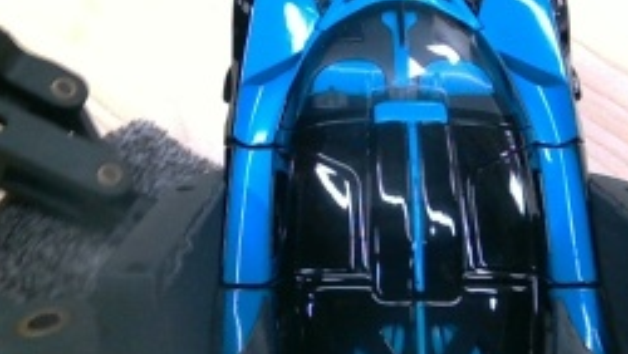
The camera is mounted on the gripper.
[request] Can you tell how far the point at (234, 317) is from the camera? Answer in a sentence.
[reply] Looking through the camera, the point at (234, 317) is about 80 mm away.
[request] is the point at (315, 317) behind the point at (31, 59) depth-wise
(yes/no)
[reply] no
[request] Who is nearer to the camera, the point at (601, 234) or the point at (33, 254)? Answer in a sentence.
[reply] Comparing how far the point at (601, 234) and the point at (33, 254) are from the camera, the nearer is the point at (601, 234).
